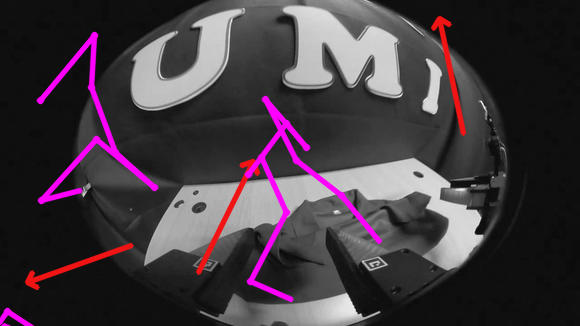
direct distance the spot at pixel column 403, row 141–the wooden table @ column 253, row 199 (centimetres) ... 60.8
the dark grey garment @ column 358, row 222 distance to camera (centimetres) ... 28.3
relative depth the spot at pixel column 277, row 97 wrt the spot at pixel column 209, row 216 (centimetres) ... -4.6
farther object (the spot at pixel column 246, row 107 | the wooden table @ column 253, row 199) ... wooden table @ column 253, row 199
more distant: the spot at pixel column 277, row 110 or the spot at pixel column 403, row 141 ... spot at pixel column 403, row 141
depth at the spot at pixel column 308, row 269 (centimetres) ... 20.3
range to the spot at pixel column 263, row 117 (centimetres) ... 32.0
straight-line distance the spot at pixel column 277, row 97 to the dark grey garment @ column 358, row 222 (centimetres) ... 37.1
